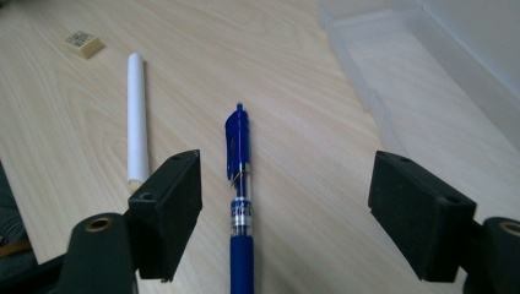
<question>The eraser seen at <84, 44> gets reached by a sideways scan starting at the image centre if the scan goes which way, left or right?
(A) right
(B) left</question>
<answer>(B) left</answer>
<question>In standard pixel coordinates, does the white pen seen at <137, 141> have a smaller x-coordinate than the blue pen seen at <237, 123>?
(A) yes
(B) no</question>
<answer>(A) yes</answer>
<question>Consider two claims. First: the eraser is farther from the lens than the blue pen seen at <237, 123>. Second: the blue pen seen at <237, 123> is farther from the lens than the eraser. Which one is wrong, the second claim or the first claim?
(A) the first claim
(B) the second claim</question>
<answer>(B) the second claim</answer>
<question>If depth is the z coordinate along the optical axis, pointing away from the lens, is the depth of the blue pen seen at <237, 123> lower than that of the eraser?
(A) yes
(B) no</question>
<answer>(A) yes</answer>
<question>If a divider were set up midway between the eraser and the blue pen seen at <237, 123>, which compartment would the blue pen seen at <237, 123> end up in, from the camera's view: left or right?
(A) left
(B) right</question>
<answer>(B) right</answer>
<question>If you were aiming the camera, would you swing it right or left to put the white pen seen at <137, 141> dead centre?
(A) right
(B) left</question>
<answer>(B) left</answer>
